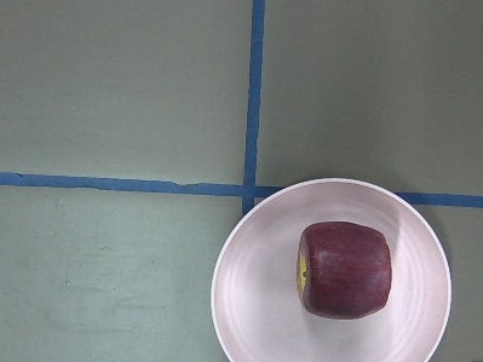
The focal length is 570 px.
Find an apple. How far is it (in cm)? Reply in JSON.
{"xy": [344, 258], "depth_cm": 40.1}
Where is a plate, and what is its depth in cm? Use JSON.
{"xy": [309, 361], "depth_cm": 49.0}
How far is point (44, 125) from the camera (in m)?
0.453
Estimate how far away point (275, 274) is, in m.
0.476
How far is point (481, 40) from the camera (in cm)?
44.8
